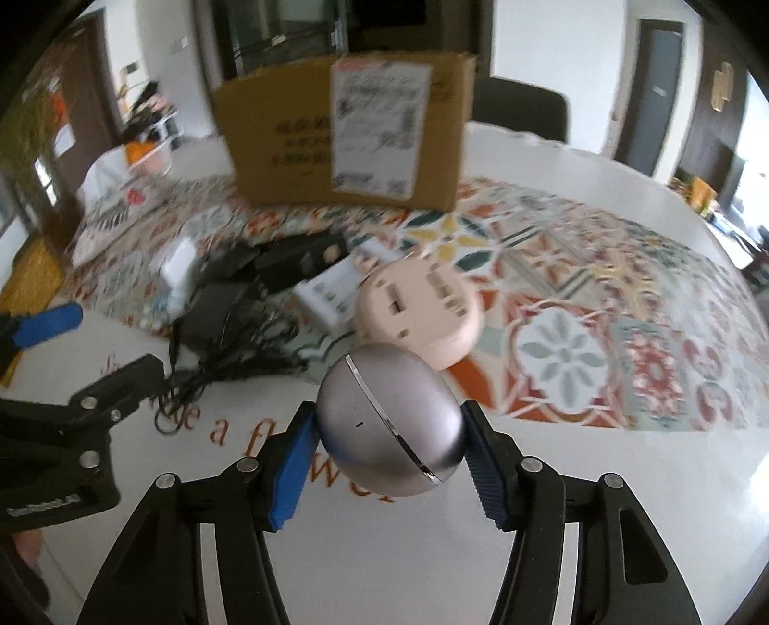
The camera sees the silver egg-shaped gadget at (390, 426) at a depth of 9.5 centimetres.
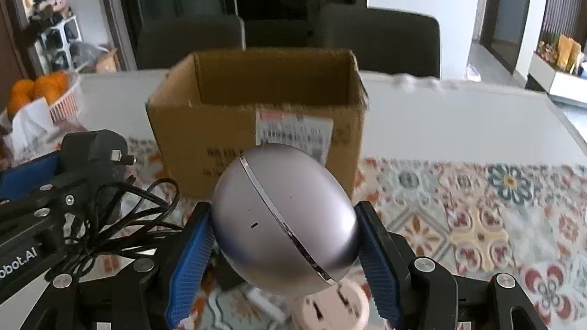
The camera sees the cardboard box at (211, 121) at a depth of 29.8 centimetres.
